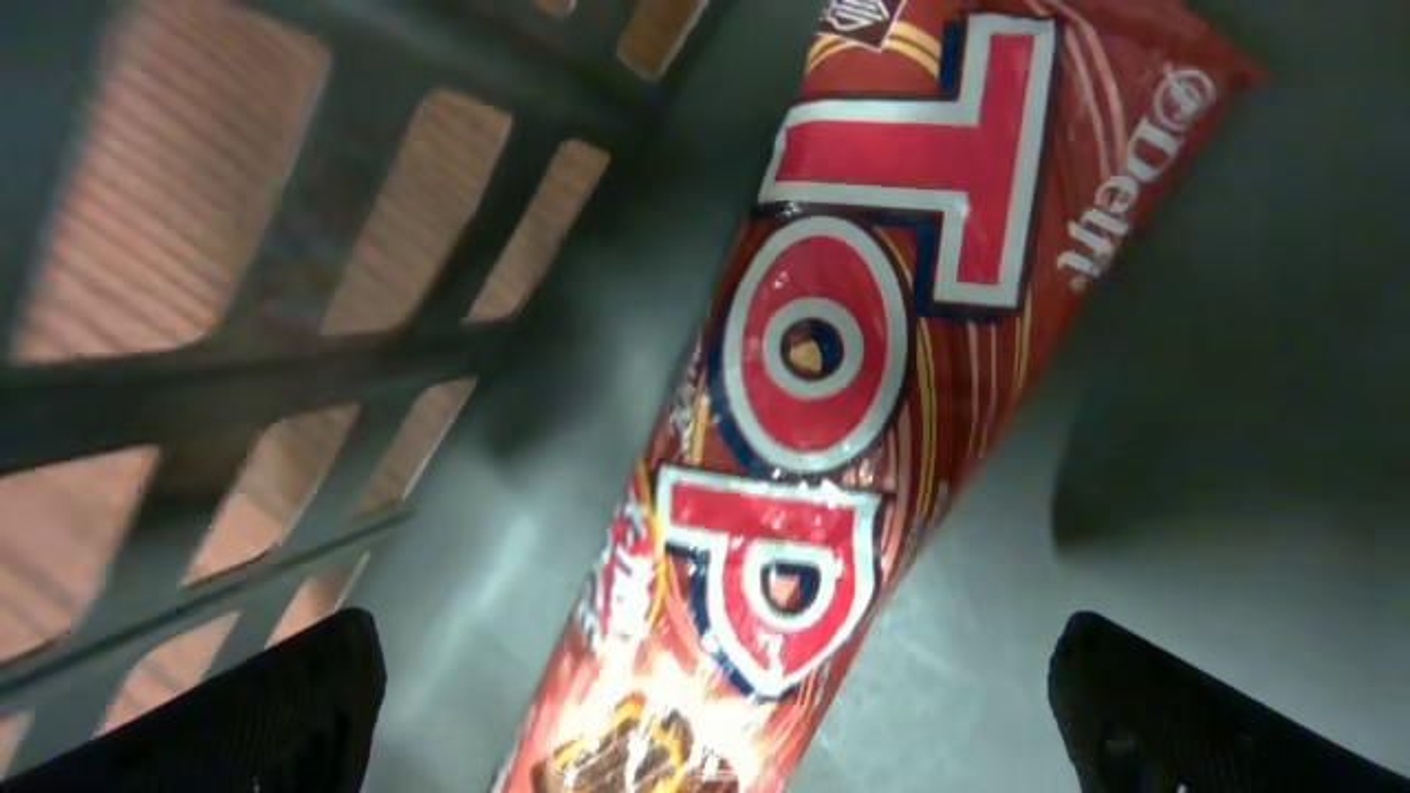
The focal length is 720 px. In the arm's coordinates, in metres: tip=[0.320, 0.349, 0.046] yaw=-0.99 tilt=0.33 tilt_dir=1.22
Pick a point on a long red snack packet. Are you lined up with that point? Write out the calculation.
Long red snack packet: pixel (860, 419)
Where the gripper would land: (714, 622)
Offset right in the image: about 0.019 m
Offset up in the image: about 0.031 m
Image right, in the arm's axes = (cos(yaw), sin(yaw)) = (cos(-0.99), sin(-0.99)) = (0.549, -0.836)
Image up, in the arm's axes = (-sin(yaw), cos(yaw)) = (0.836, 0.549)
Move = offset right * image right + offset up * image up = 0.019 * (0.549, -0.836) + 0.031 * (0.836, 0.549) = (0.036, 0.001) m
Target = tip + move = (0.320, 0.349) + (0.036, 0.001) = (0.356, 0.350) m
Length of the move = sqrt(0.036^2 + 0.001^2) = 0.036 m
Lined up (within 0.02 m)? 0.036 >= 0.02, so no
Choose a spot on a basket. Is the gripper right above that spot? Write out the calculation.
Basket: pixel (166, 393)
Where the gripper would land: (714, 622)
Offset right in the image: about -0.034 m
Offset up in the image: about 0.041 m
Image right, in the arm's axes = (cos(yaw), sin(yaw)) = (cos(-0.99), sin(-0.99)) = (0.549, -0.836)
Image up, in the arm's axes = (-sin(yaw), cos(yaw)) = (0.836, 0.549)
Move = offset right * image right + offset up * image up = -0.034 * (0.549, -0.836) + 0.041 * (0.836, 0.549) = (0.016, 0.051) m
Target = tip + move = (0.320, 0.349) + (0.016, 0.051) = (0.336, 0.400) m
Length of the move = sqrt(0.016^2 + 0.051^2) = 0.053 m
Lined up (within 0.02 m)? 0.053 >= 0.02, so no
